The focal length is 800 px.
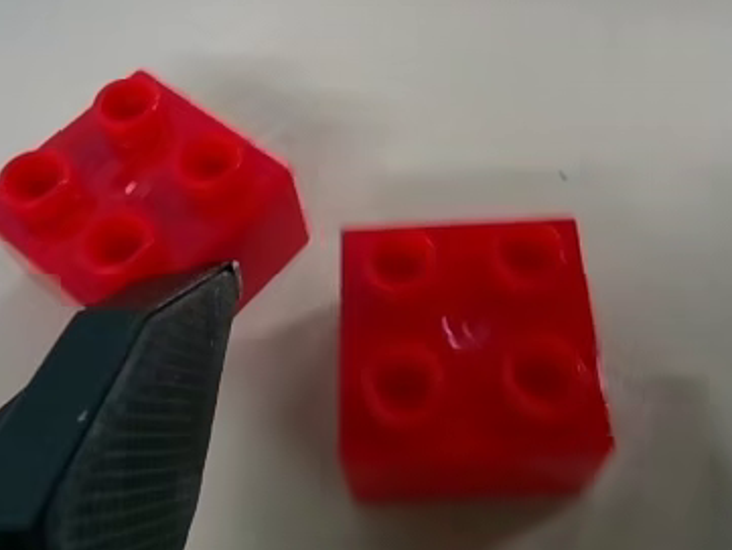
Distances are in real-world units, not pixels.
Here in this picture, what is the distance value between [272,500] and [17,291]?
0.057 meters

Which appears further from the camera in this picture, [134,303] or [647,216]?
[647,216]

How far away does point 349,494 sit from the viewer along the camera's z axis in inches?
3.88

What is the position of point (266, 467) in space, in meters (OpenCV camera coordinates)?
(-0.012, 0.025, 0.105)

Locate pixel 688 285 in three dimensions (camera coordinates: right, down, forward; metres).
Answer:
(0.045, 0.001, 0.107)

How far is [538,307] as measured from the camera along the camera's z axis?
9.6 centimetres

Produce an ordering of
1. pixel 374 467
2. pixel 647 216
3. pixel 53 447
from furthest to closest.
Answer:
pixel 647 216
pixel 374 467
pixel 53 447

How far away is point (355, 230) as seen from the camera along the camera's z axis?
0.345 feet

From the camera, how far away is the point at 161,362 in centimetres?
7.8

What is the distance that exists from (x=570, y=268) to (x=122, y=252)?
0.192 ft

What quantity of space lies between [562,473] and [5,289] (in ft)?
0.296

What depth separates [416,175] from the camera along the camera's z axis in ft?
0.421

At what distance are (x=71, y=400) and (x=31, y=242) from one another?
0.164 ft

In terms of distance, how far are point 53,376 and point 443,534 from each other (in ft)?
0.168

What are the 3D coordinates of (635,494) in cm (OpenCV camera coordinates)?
(3.4, 2.7, 9.7)

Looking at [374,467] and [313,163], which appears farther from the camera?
[313,163]

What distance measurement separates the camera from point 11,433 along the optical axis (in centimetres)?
6.6

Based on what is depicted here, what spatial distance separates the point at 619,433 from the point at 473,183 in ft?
0.148

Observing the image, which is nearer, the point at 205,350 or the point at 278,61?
the point at 205,350

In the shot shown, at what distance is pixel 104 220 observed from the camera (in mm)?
107

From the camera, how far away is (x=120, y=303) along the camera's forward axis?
0.084 metres

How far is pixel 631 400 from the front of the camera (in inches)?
4.06

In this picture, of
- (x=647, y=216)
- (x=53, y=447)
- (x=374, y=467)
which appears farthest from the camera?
(x=647, y=216)
